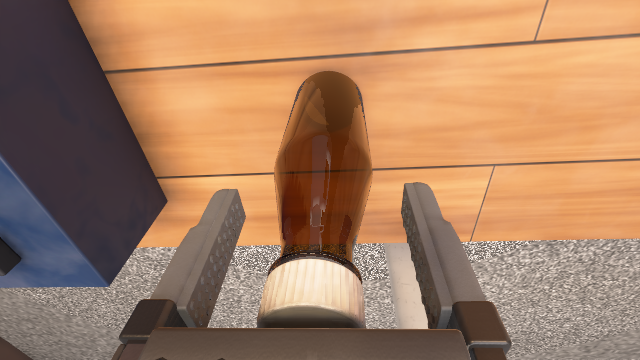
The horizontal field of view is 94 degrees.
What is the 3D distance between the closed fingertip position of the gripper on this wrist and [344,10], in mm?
139

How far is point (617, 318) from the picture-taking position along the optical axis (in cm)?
175.9

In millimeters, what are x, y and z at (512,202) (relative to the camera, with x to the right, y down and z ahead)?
(184, 22, 287)

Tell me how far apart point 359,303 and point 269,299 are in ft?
0.09

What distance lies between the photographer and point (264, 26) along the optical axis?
0.675 ft

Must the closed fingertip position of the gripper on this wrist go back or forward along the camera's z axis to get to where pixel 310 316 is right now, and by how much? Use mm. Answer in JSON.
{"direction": "back", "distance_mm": 44}

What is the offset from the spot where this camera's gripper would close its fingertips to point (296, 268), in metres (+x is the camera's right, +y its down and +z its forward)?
(-0.008, 0.019, -0.037)

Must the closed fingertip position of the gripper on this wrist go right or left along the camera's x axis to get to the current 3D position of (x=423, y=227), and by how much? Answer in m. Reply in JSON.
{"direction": "right", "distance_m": 0.035}

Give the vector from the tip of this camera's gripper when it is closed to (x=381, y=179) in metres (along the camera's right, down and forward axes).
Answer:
(0.057, -0.009, 0.148)

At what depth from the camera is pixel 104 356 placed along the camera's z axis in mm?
2404

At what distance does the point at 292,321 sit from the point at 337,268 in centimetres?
2.0

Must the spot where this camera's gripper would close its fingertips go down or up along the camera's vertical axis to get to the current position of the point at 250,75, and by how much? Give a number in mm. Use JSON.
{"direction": "up", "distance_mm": 87}

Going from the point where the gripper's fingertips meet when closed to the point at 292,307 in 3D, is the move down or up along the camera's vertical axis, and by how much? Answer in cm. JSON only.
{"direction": "down", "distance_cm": 2.7}

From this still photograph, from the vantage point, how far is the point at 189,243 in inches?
4.04

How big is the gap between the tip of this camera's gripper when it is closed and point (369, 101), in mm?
131

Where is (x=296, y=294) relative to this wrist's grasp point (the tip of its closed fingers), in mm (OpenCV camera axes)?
(-7, 24, -44)

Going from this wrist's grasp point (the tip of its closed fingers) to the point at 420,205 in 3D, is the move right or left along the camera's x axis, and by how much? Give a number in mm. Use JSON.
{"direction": "right", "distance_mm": 37}

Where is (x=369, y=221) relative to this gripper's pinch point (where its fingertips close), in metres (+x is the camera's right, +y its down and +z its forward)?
(0.051, 0.034, 0.181)

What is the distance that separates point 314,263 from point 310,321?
0.02m

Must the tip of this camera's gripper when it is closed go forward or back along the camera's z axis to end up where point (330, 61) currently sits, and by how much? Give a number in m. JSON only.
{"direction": "forward", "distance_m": 0.087}
